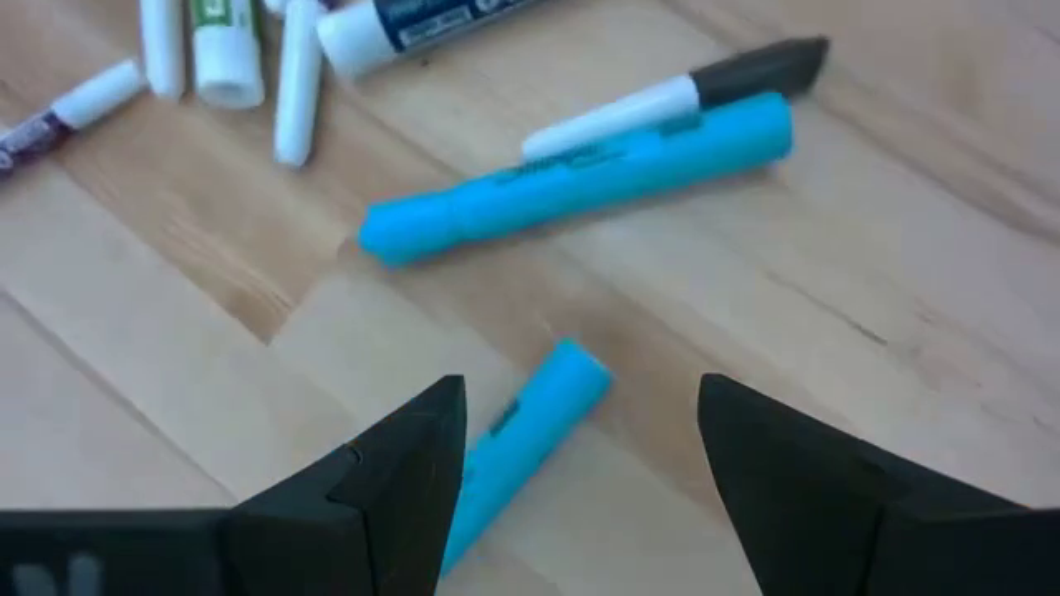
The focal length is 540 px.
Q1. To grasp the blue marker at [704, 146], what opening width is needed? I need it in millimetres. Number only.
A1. 17

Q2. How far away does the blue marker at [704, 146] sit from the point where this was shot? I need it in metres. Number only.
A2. 0.140

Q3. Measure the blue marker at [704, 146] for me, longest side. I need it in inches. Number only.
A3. 4.7

